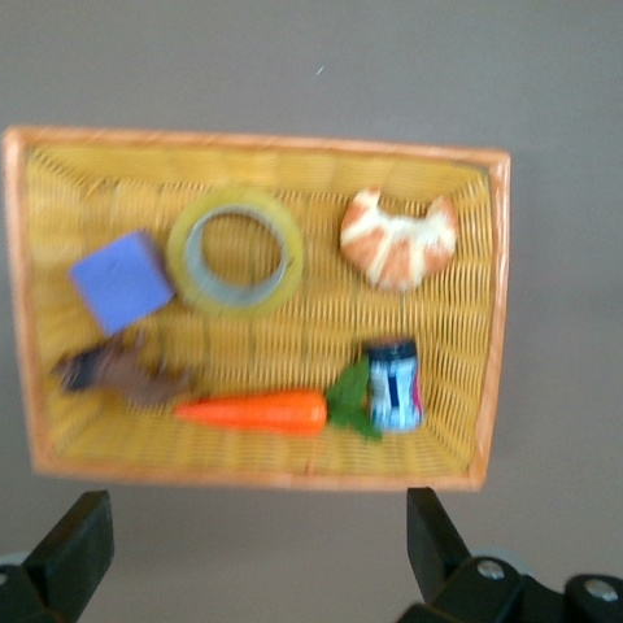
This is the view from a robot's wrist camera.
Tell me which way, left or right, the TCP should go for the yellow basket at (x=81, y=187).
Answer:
left
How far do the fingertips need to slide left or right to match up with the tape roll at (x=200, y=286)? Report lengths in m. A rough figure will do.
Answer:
0.07 meters left
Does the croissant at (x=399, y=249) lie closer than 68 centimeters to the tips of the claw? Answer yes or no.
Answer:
yes
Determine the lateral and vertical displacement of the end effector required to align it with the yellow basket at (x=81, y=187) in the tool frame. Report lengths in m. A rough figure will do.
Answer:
0.17 meters left; 0.14 meters up
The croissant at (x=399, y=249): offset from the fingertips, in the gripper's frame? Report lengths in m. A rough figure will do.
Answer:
0.10 meters right; 0.08 meters up; 0.27 meters forward
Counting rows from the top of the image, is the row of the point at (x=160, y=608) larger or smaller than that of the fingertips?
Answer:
larger
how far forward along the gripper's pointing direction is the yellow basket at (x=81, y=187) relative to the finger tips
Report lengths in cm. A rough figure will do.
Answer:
28 centimeters
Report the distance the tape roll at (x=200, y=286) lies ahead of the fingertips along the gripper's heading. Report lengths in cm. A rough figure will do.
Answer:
27 centimeters
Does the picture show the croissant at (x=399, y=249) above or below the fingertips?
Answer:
above
